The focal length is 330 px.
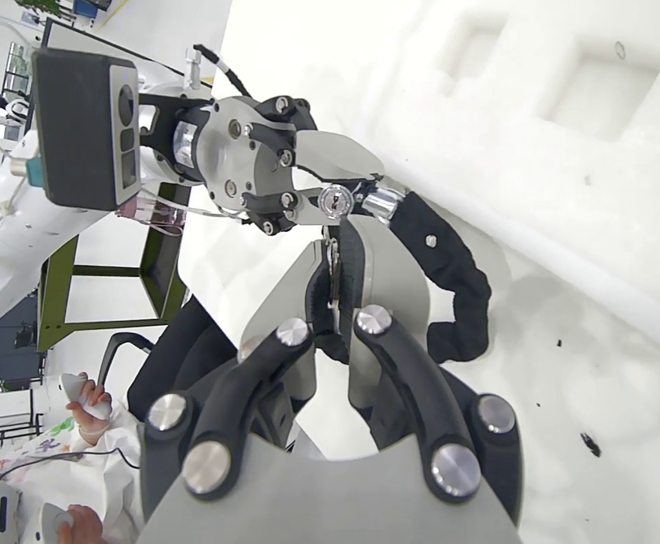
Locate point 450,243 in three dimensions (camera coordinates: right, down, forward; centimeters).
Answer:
(7.2, -1.7, 19.7)

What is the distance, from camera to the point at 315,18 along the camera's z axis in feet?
1.214

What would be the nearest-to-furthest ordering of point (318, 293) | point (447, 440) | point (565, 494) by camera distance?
point (447, 440) → point (318, 293) → point (565, 494)

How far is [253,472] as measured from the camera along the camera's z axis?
63 millimetres

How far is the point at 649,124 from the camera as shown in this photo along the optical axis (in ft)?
0.478

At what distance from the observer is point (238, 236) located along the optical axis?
0.507 m

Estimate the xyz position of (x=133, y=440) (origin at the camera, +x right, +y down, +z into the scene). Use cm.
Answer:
(-42.6, 36.2, 73.7)

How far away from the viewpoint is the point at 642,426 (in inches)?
7.03

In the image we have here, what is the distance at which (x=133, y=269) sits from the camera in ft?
4.196

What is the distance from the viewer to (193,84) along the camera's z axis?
23.6 centimetres

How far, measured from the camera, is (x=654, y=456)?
0.571ft

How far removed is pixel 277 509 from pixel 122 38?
16.725ft

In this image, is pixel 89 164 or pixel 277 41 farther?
pixel 277 41

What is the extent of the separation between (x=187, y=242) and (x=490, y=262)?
0.564 m

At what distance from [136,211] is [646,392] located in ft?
3.885

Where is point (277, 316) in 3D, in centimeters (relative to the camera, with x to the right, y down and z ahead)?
(-1.5, 1.2, 9.5)

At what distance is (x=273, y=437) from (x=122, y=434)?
862 millimetres

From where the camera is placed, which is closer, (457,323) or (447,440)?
(447,440)

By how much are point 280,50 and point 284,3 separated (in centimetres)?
6.9

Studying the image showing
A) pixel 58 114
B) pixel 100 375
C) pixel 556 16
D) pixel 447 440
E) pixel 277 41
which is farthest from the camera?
pixel 100 375

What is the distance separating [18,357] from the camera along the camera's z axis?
4.831 m

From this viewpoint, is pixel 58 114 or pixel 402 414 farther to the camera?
pixel 58 114

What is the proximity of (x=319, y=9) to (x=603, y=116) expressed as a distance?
1.150 feet
